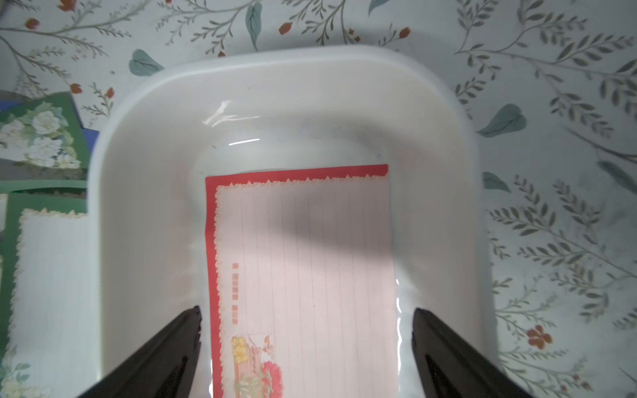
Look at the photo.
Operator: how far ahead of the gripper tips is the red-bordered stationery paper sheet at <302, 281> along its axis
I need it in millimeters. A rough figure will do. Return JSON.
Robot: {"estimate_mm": 47}
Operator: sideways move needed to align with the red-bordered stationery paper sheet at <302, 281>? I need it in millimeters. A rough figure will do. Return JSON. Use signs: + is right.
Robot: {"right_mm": -6}
